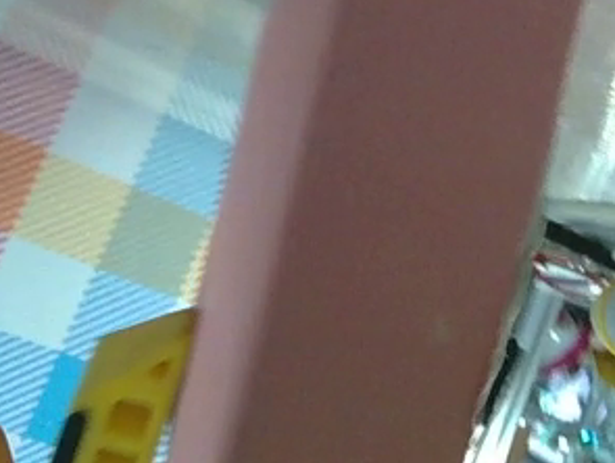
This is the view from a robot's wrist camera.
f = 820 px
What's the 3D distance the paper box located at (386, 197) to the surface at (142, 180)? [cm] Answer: 75.7
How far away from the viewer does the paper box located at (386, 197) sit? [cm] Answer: 7.9
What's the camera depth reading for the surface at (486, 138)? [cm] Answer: 8.0
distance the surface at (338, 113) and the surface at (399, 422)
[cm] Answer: 3.1
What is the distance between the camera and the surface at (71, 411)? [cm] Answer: 22.0
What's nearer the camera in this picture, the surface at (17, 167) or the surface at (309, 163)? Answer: surface at (309, 163)
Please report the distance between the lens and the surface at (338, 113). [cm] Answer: 7.9
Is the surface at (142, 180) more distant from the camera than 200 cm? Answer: no
